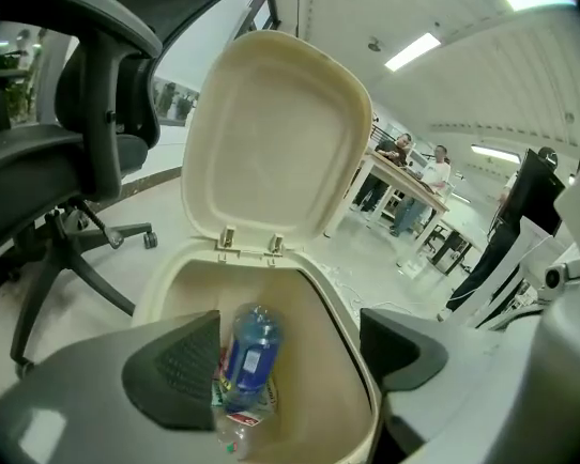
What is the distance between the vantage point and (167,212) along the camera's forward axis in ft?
2.539

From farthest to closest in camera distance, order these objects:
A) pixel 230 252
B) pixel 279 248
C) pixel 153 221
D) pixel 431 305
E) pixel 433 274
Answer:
pixel 433 274 → pixel 431 305 → pixel 153 221 → pixel 279 248 → pixel 230 252

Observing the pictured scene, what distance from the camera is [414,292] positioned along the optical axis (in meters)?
1.177

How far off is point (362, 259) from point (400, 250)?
124.6cm

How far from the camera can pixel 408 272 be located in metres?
1.517

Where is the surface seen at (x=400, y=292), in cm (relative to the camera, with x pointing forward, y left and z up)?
(108.4, -87.2, -47.5)

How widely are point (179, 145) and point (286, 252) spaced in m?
1.359

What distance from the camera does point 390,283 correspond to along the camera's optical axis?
1124 mm

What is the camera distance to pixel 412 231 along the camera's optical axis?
414.6 cm

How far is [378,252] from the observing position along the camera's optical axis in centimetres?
158.0

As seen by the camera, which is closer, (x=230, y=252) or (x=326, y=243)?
(x=230, y=252)

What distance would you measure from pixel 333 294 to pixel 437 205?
62.99 inches

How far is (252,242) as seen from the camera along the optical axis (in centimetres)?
20.4

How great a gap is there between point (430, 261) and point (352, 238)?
224.3 cm

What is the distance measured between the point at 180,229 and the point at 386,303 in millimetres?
1267

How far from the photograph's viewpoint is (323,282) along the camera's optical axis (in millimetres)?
218

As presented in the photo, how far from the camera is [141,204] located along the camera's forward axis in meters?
0.724

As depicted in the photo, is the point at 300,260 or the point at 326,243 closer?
the point at 300,260

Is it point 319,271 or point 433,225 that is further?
point 433,225

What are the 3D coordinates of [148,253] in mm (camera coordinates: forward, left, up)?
(522, 566, -86)

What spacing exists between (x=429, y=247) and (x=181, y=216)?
204.61 inches

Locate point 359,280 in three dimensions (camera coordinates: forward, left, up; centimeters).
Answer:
(99.4, -45.5, -32.1)

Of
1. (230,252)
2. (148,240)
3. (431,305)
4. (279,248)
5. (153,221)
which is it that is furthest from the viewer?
(431,305)
